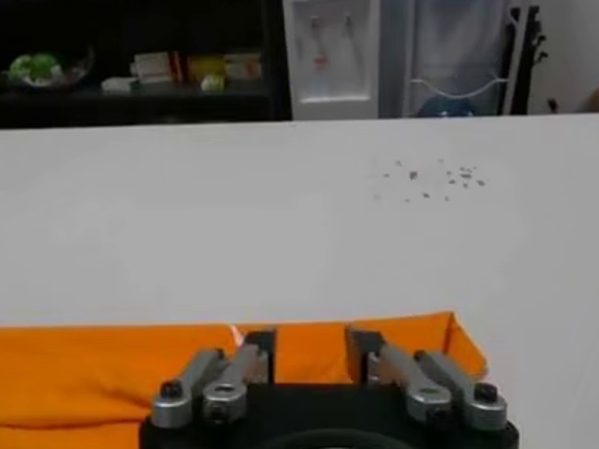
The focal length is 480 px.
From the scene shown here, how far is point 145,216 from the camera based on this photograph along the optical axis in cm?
49.6

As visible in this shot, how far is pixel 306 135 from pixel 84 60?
173.8 centimetres

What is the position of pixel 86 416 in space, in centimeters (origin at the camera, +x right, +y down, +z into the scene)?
(-13.8, 12.4, 30.2)

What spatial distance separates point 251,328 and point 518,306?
200 millimetres

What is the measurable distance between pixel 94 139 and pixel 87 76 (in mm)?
1558

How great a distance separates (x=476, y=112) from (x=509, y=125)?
1.172 meters

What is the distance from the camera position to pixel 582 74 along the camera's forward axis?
1.828 metres

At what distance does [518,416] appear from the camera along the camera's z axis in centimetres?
28.5

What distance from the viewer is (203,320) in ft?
1.211

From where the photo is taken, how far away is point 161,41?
195.9 centimetres

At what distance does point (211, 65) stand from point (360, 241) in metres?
1.636

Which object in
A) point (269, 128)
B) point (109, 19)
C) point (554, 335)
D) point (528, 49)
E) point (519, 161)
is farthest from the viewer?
point (109, 19)

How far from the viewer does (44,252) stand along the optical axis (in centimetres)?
45.9

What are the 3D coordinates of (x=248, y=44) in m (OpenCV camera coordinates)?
(-0.208, -0.731, 1.921)

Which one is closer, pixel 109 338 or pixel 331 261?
pixel 109 338

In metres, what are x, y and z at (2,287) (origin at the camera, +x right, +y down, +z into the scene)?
(-0.269, 0.057, 0.420)

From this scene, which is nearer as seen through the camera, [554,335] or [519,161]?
[554,335]

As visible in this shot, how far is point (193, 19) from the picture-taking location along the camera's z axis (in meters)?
1.893

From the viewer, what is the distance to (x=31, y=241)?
47.7 centimetres

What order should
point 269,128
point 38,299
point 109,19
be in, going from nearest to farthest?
point 38,299, point 269,128, point 109,19

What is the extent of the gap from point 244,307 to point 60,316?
153 millimetres

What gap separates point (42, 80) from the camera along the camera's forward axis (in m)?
1.847
